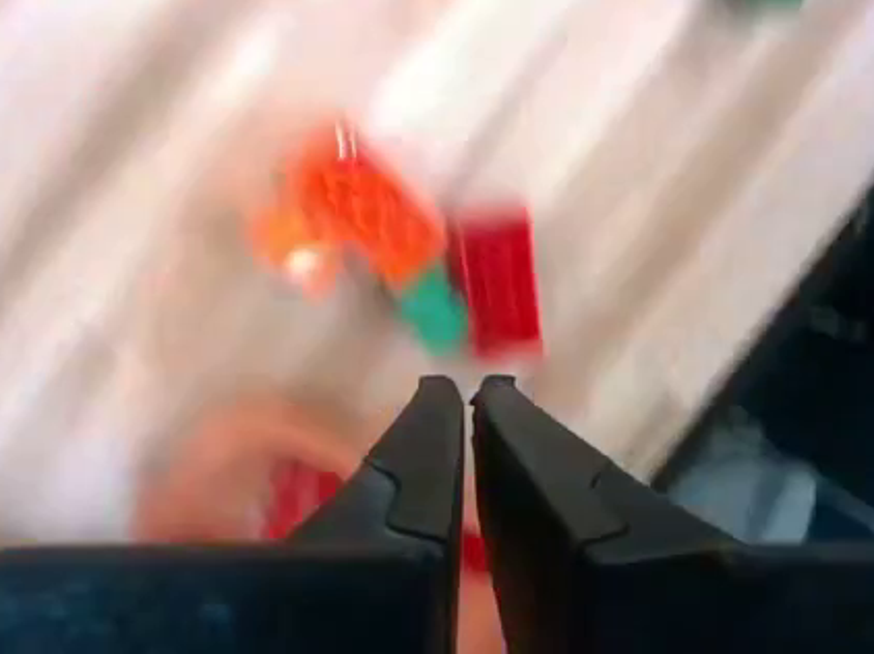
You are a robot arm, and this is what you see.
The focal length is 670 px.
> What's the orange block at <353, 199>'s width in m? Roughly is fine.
0.03
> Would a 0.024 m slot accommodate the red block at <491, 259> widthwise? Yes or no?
No.
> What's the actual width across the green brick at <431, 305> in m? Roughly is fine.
0.02
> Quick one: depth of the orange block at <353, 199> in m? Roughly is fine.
0.27
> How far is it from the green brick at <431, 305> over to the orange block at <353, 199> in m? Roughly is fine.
0.05
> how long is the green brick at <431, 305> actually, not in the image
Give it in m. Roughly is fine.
0.03
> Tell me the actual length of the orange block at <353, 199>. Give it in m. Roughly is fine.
0.07
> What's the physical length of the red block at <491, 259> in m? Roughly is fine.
0.06
